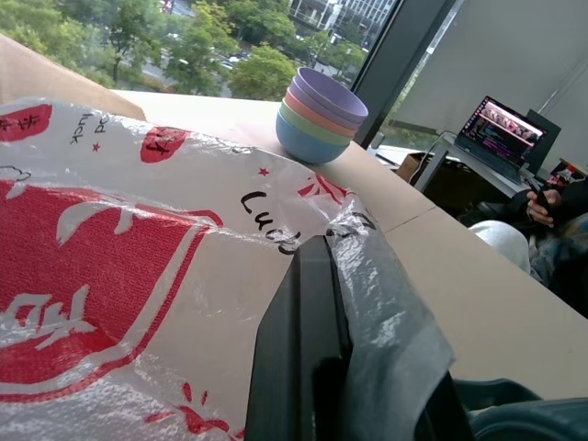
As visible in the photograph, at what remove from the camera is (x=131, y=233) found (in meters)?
0.132

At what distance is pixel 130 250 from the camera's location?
130 mm

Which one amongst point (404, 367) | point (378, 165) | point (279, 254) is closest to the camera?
point (404, 367)

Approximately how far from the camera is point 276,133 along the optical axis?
58.5cm

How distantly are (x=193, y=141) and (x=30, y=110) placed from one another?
0.081m

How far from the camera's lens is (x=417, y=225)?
1.884 feet

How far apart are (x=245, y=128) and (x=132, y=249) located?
0.455 meters

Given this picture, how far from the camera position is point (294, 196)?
5.20 inches

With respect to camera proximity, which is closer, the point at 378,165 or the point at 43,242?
the point at 43,242

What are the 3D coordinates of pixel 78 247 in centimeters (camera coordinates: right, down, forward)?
(-7.9, 0.9, 13.2)

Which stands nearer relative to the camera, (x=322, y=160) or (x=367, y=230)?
(x=367, y=230)

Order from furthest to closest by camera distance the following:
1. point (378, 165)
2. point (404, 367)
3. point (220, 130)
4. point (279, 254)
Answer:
1. point (378, 165)
2. point (220, 130)
3. point (279, 254)
4. point (404, 367)

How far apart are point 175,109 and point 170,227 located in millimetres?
425

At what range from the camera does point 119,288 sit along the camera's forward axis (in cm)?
12.6

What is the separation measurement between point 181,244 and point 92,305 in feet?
0.120

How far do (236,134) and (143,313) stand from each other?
1.431 feet

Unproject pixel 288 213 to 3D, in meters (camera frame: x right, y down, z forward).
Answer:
(-0.001, -0.003, 0.128)

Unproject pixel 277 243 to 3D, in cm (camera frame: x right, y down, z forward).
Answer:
(-0.5, 0.7, 12.5)

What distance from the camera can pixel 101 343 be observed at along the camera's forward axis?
0.120m

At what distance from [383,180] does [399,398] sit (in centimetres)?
61.9

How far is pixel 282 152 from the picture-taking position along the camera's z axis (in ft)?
1.789

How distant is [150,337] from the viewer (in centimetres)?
12.0
